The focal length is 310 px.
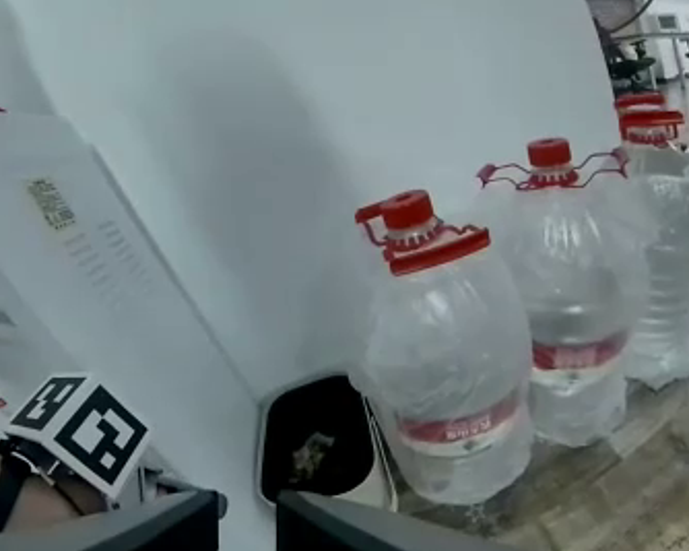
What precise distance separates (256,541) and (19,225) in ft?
1.994

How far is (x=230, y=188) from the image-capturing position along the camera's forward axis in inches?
17.80

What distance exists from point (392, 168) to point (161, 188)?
0.359 metres

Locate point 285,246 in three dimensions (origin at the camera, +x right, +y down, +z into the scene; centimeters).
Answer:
(-9.3, -4.8, 50.4)

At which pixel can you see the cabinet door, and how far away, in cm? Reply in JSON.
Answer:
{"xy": [42, 273], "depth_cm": 19.5}

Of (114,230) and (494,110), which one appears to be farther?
(494,110)

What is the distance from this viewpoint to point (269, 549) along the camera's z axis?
0.411 metres

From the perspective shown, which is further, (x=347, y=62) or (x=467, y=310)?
(x=347, y=62)

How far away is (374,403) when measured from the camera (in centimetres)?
46.3

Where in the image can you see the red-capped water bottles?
(452,366)

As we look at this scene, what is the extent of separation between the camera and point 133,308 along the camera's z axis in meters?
0.317

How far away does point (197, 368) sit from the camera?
40.9 cm

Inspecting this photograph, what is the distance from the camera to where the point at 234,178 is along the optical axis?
45.0 cm

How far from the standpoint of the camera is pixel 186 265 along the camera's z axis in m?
0.466

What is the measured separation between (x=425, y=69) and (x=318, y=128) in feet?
0.657

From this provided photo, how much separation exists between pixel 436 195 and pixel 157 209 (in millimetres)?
453

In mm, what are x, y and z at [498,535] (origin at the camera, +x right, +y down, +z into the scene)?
(289, 407, 412)

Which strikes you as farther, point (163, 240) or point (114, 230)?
point (163, 240)

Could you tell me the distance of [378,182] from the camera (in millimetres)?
512
